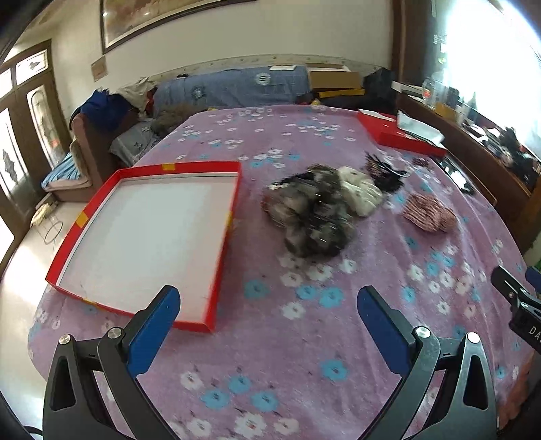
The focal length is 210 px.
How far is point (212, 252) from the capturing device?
0.764 ft

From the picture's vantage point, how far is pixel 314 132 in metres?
0.497

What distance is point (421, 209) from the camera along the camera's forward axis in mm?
253

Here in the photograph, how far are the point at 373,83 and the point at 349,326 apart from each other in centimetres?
173.0

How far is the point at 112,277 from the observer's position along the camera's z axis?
0.197 metres

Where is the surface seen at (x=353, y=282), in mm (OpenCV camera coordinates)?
(89, 66, 204)

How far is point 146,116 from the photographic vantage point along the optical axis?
161.2cm

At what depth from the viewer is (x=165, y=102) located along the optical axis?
1.537 metres

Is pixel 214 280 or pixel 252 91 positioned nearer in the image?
pixel 214 280

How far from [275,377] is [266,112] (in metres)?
0.707

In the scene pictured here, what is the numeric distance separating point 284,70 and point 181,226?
166.9cm

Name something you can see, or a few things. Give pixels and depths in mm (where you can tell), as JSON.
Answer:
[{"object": "white floor", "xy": [54, 230]}, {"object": "red plaid scrunchie", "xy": [429, 214], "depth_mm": 239}, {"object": "dark sheer scrunchie", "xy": [313, 217], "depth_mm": 209}, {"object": "white dotted scrunchie", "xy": [361, 191], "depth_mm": 261}]

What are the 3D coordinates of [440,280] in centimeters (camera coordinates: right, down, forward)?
(21.6, 7.5, 19.1)

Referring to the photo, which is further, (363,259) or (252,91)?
(252,91)

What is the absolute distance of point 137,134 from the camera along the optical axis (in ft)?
4.616

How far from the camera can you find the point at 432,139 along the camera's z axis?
1.418 feet

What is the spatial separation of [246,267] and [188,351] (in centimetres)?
10.9

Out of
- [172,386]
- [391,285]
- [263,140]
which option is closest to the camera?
[172,386]
